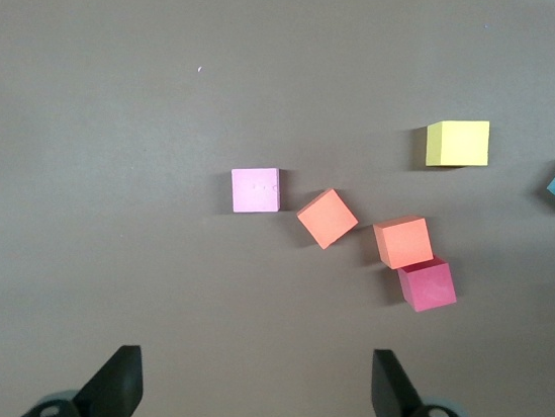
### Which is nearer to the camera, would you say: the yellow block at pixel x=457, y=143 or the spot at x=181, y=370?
The yellow block at pixel x=457, y=143.

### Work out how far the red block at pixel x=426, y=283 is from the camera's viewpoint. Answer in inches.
22 inches.

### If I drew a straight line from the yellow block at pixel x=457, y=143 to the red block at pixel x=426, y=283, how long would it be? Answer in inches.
8 inches.

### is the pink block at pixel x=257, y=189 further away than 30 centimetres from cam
Yes.

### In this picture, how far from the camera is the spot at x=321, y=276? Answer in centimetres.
61 centimetres.

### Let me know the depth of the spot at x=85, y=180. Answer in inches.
24 inches.

